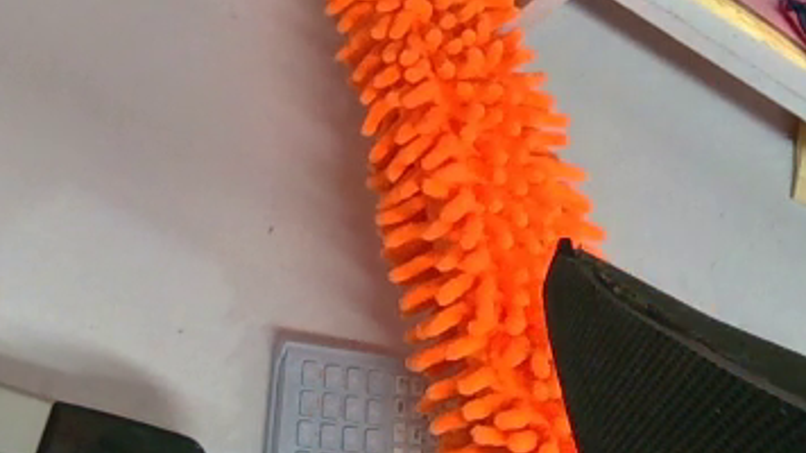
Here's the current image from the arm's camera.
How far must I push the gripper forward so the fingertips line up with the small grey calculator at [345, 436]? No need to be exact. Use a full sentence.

For the fingertips to be even with the small grey calculator at [345, 436], the arm must advance 8 centimeters.

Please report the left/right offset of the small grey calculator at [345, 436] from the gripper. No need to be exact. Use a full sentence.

The left/right gap between the gripper fingers and the small grey calculator at [345, 436] measures 3 centimeters right.

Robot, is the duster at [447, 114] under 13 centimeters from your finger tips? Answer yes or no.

No.

